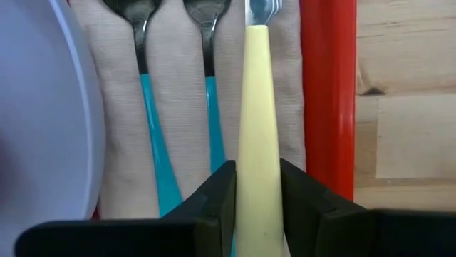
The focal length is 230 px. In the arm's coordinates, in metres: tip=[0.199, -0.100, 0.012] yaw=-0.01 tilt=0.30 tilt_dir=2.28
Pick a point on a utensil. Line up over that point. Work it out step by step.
Utensil: at (258, 190)
Where the gripper would land: (255, 169)
Gap right in the picture ≈ 0.004 m
Gap up in the picture ≈ -0.001 m
Picture right, in the arm's axes = (cos(yaw), sin(yaw)) = (cos(-0.01), sin(-0.01)) = (1.000, -0.010)
Picture up, in the arm's axes = (-sin(yaw), cos(yaw)) = (0.010, 1.000)
Move = gap right · picture right + gap up · picture up = 0.004 · (1.000, -0.010) + (-0.001) · (0.010, 1.000) = (0.004, -0.001) m
New position = tip + move = (0.199, -0.100) + (0.004, -0.001) = (0.203, -0.101) m
Length of the move = √(0.004² + (-0.001)²) = 0.004 m
Lined up already (within 0.02 m)? 0.004 < 0.02, so yes
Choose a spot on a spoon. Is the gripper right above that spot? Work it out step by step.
Spoon: at (206, 11)
Where the gripper would land: (255, 169)
Gap right in the picture ≈ -0.027 m
Gap up in the picture ≈ 0.077 m
Picture right, in the arm's axes = (cos(yaw), sin(yaw)) = (cos(-0.01), sin(-0.01)) = (1.000, -0.010)
Picture up, in the arm's axes = (-sin(yaw), cos(yaw)) = (0.010, 1.000)
Move = gap right · picture right + gap up · picture up = -0.027 · (1.000, -0.010) + 0.077 · (0.010, 1.000) = (-0.026, 0.077) m
New position = tip + move = (0.199, -0.100) + (-0.026, 0.077) = (0.173, -0.023) m
Length of the move = √((-0.026)² + 0.077²) = 0.081 m
Lined up (within 0.02 m)? 0.081 ≥ 0.02, so no
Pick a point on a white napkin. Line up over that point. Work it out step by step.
White napkin: at (174, 52)
Where the gripper would land: (255, 169)
Gap right in the picture ≈ -0.045 m
Gap up in the picture ≈ 0.057 m
Picture right, in the arm's axes = (cos(yaw), sin(yaw)) = (cos(-0.01), sin(-0.01)) = (1.000, -0.010)
Picture up, in the arm's axes = (-sin(yaw), cos(yaw)) = (0.010, 1.000)
Move = gap right · picture right + gap up · picture up = -0.045 · (1.000, -0.010) + 0.057 · (0.010, 1.000) = (-0.044, 0.057) m
New position = tip + move = (0.199, -0.100) + (-0.044, 0.057) = (0.155, -0.043) m
Length of the move = √((-0.044)² + 0.057²) = 0.072 m
Lined up already (within 0.02 m)? 0.072 ≥ 0.02, so no
